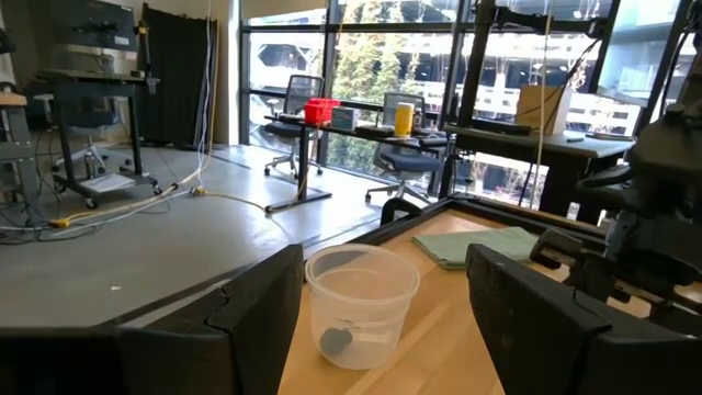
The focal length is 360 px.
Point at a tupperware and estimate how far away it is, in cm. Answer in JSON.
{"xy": [360, 302], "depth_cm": 28.6}
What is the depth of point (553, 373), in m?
0.066
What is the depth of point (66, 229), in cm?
230.1
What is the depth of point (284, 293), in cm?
8.7
